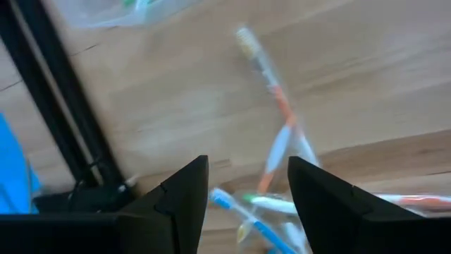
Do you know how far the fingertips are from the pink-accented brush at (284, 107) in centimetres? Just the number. 14.9
